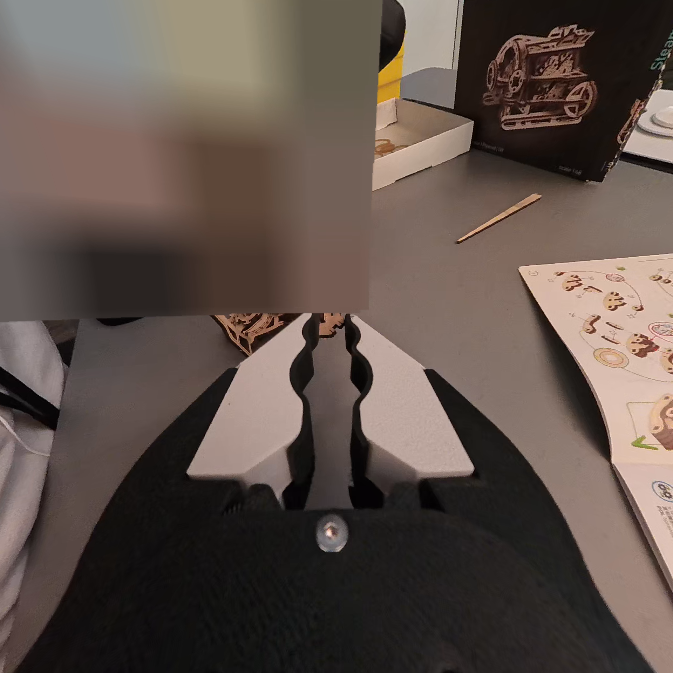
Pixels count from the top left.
| pixel (219, 457) vs the wooden stick seen at (498, 218) nearer | Pixel (219, 457) |
| the booklet seen at (600, 327) vs the kit box seen at (546, 91) nearer | The booklet |
| pixel (245, 342) vs the open tray seen at (419, 145) nearer | Pixel (245, 342) |
| pixel (194, 459) vs pixel (594, 111) nearer | Pixel (194, 459) |
